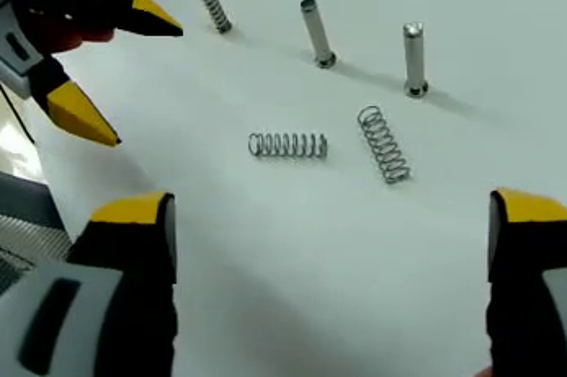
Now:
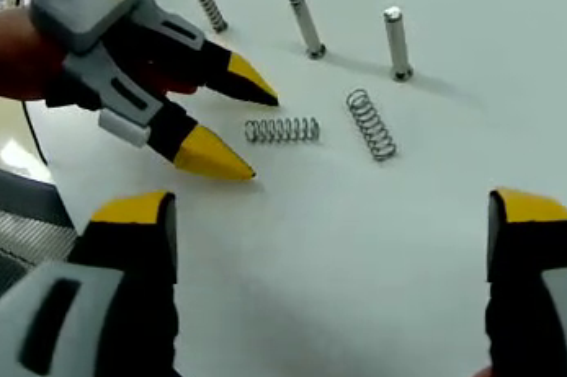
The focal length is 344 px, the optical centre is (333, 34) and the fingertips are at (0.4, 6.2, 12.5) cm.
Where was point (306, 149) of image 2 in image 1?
[313, 167]
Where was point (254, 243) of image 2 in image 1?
[256, 251]
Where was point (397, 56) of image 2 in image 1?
[414, 72]
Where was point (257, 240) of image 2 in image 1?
[260, 249]
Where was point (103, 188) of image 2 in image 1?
[102, 188]
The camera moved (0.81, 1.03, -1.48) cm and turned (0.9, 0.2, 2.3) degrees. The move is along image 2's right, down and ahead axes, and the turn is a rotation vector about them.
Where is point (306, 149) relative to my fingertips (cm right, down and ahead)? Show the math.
Same point in image 1: (313, 167)
Lens distortion: too large to triangulate
Depth by eye ≈ 22.0 cm
Right of the camera ≈ -1.8 cm
Down from the camera ≈ 7.6 cm
Offset = (right, down, depth) − fingertips = (-1.8, 7.6, 22.0) − (0.4, 6.2, 12.5) = (-2.2, 1.4, 9.5) cm
Between the fingers? no
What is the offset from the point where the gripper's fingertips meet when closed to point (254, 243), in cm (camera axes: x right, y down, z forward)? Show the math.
Same point in image 1: (256, 251)
Lens distortion: too large to triangulate
Depth by eye ≈ 17.4 cm
Right of the camera ≈ -4.7 cm
Down from the camera ≈ 12.5 cm
Offset = (right, down, depth) − fingertips = (-4.7, 12.5, 17.4) − (0.4, 6.2, 12.5) = (-5.1, 6.3, 4.9) cm
Between the fingers? no
